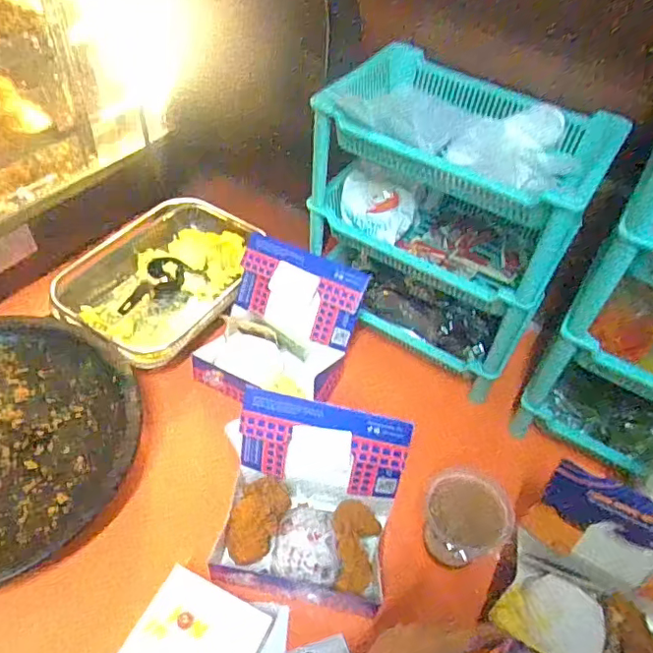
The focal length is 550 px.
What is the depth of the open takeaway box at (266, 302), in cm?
72.5
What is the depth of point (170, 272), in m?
0.80
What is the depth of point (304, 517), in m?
0.49
